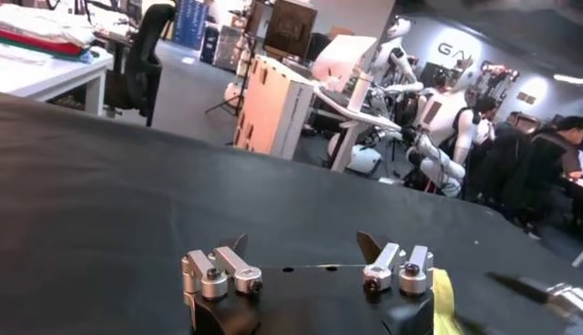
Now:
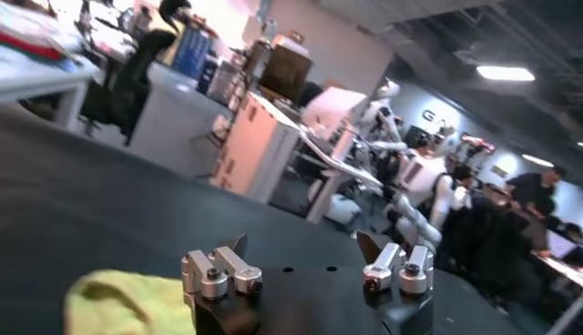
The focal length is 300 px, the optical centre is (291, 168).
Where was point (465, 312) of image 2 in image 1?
[490, 234]
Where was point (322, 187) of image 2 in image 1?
[341, 139]
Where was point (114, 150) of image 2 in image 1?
[152, 130]
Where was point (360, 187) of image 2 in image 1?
[379, 134]
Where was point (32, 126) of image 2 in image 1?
[81, 120]
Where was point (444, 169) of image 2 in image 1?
[464, 104]
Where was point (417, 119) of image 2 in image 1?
[433, 55]
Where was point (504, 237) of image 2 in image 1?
[532, 164]
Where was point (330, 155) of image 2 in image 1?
[346, 106]
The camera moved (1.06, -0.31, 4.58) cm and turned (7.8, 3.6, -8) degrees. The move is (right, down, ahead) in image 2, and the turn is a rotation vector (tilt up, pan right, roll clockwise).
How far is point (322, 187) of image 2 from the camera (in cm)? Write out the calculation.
In image 1: (341, 139)
Lens distortion: small
Corrected for the turn = (341, 139) rotated by (-7.8, -3.6, 8) degrees = (322, 186)
Shift in y = 186 − 187 = -1 px, too small to triangulate
Estimated depth ≈ 256.3 cm
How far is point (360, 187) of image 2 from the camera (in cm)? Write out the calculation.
In image 1: (379, 134)
Lens distortion: small
Corrected for the turn = (379, 134) rotated by (-7.8, -3.6, 8) degrees = (360, 186)
Shift in y = 186 − 187 = -1 px, too small to triangulate
Estimated depth ≈ 234.4 cm
